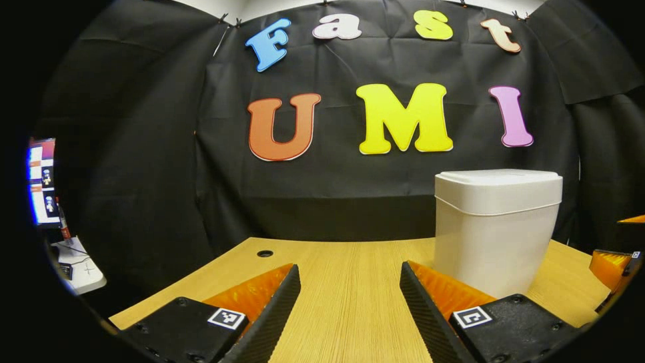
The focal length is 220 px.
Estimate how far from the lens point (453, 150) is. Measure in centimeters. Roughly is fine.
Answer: Point (453, 150) sits about 63 cm away.
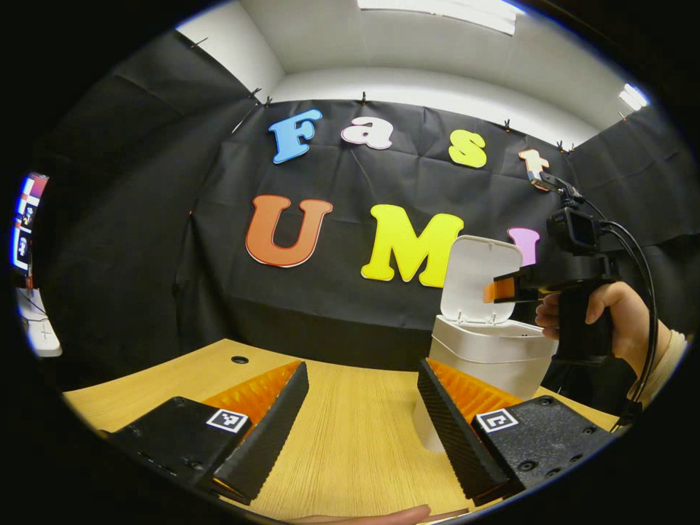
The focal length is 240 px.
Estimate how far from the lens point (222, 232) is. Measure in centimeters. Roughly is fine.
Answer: Point (222, 232) sits about 74 cm away.
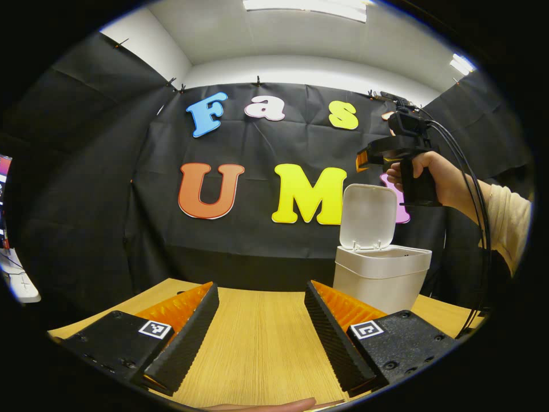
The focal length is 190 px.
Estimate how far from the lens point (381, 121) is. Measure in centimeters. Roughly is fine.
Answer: Point (381, 121) sits about 86 cm away.
